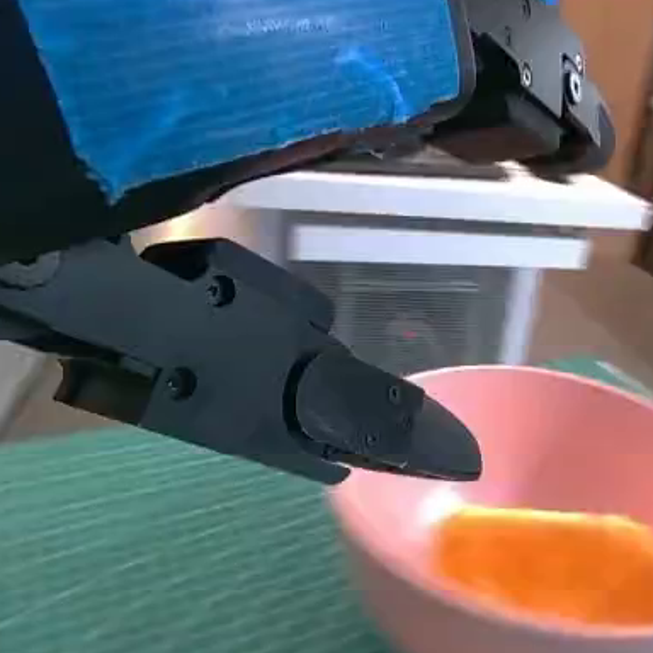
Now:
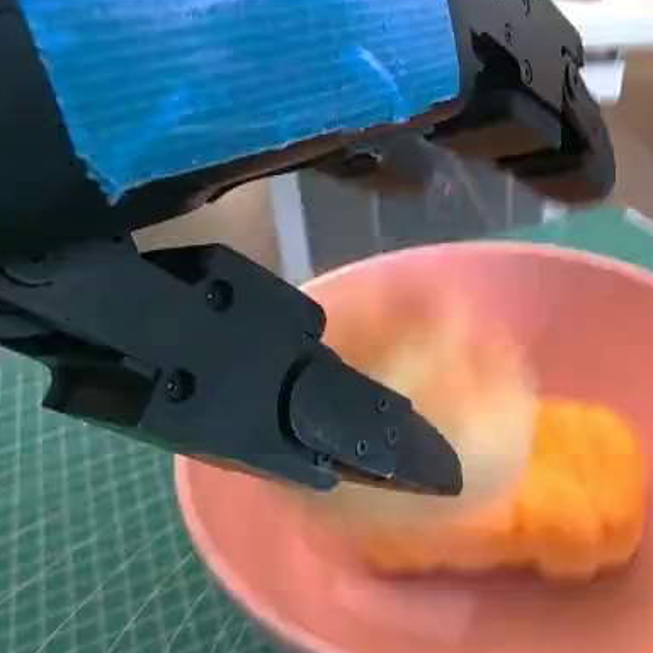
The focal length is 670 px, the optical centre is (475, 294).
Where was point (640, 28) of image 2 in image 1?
[603, 213]
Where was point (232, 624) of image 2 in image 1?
[308, 648]
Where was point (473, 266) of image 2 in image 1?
[511, 379]
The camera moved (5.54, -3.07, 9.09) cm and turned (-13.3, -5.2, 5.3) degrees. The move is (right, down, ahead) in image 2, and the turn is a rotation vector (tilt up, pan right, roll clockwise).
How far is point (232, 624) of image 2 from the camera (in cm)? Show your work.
Same point in image 1: (308, 648)
Lens distortion: small
Corrected for the turn = (308, 648) rotated by (13.3, 5.2, -5.3) degrees = (406, 474)
Shift in x = 406 - 232 = 174 px
Pixels from centre = 406 - 475 = -69 px
Depth = (focal length · move right - pixels from centre · move ahead) / shift = (670 · 5.54 - (-69) · 9.09) / 174 = (3711.8 - (-627.21)) / 174 = 4339.01 / 174 = 24.9 cm
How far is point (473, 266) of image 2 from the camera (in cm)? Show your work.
Same point in image 1: (511, 379)
Lens distortion: small
Corrected for the turn = (511, 379) rotated by (13.3, 5.2, -5.3) degrees = (573, 216)
Shift in x = 573 - 473 = 100 px
Pixels from centre = 573 - 475 = 98 px
Depth = (focal length · move right - pixels from centre · move ahead) / shift = (670 · 5.54 - 98 · 9.09) / 100 = (3711.8 - 890.82) / 100 = 2820.98 / 100 = 28.2 cm
